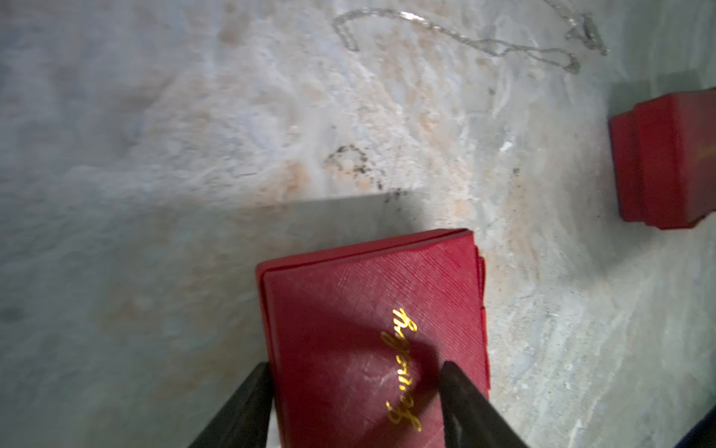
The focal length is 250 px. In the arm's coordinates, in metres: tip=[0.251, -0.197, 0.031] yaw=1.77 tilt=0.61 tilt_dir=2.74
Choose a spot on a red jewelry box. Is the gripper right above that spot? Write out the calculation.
Red jewelry box: pixel (368, 302)
Where the gripper would land: (353, 370)
Gap right in the image ≈ 0.002 m
Gap up in the image ≈ 0.026 m
Image right, in the arm's axes = (cos(yaw), sin(yaw)) = (cos(1.77), sin(1.77)) = (-0.198, 0.980)
Image up, in the arm's axes = (-sin(yaw), cos(yaw)) = (-0.980, -0.198)
Move = gap right × image right + gap up × image up = 0.002 × (-0.198, 0.980) + 0.026 × (-0.980, -0.198) = (-0.026, -0.003) m
Goal = tip + move = (0.251, -0.197) + (-0.026, -0.003) = (0.225, -0.200) m
Distance to move = √((-0.026)² + (-0.003)²) = 0.026 m
Lined up (within 0.02 m)? 0.026 ≥ 0.02, so no
